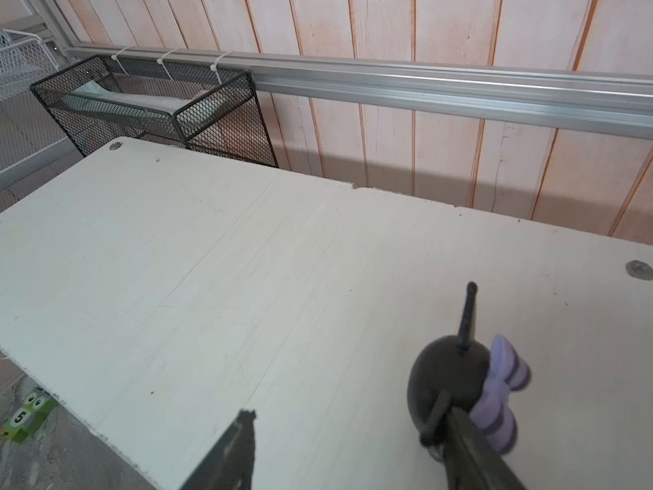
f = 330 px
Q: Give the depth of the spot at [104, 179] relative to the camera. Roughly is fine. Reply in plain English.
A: Roughly 34cm.
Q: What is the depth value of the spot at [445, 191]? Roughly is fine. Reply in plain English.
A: It's about 41cm away.
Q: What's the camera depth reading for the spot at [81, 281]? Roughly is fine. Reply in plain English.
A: It's 25cm away.
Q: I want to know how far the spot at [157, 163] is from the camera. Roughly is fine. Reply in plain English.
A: 34cm, roughly.
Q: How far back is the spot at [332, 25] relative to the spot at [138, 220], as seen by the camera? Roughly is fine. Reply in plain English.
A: My estimate is 7cm.
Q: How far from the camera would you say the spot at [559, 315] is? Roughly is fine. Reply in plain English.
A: It's 16cm away.
